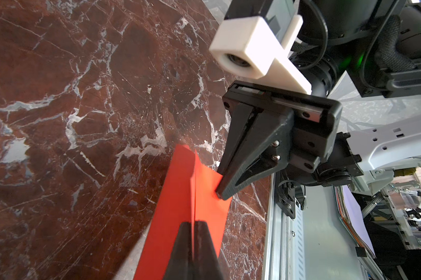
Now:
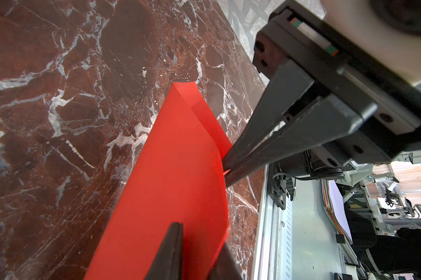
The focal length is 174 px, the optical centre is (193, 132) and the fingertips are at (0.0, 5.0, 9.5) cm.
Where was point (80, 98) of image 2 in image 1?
[93, 115]
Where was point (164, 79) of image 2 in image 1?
[168, 94]
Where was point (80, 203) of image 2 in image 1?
[92, 208]
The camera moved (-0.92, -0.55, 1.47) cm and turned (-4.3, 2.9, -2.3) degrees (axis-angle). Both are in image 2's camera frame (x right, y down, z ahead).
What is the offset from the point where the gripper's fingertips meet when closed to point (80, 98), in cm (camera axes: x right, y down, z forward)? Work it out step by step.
Same point in image 1: (93, 115)
Lens distortion: small
Corrected for the turn = (93, 115) rotated by (4.3, -2.9, 2.3) degrees = (81, 97)
Disparity in x = 81 − 80 = 1 px, too small to triangulate
Depth by eye ≈ 16.8 cm
Right of the camera ≈ -11.0 cm
Down from the camera ≈ -3.0 cm
Offset = (right, down, depth) − fingertips = (-11.0, -3.0, 16.8) − (0.0, 5.0, 9.5) = (-11.0, -8.0, 7.3) cm
Between the fingers? no
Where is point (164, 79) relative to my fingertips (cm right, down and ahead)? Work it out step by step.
Same point in image 1: (168, 94)
Lens distortion: small
Corrected for the turn = (168, 94) rotated by (4.3, -2.9, 2.3) degrees = (160, 78)
Disparity in x = 160 − 164 = -4 px, too small to triangulate
Depth by eye ≈ 25.7 cm
Right of the camera ≈ -4.3 cm
Down from the camera ≈ -7.4 cm
Offset = (right, down, depth) − fingertips = (-4.3, -7.4, 25.7) − (0.0, 5.0, 9.5) = (-4.3, -12.4, 16.2) cm
Between the fingers? no
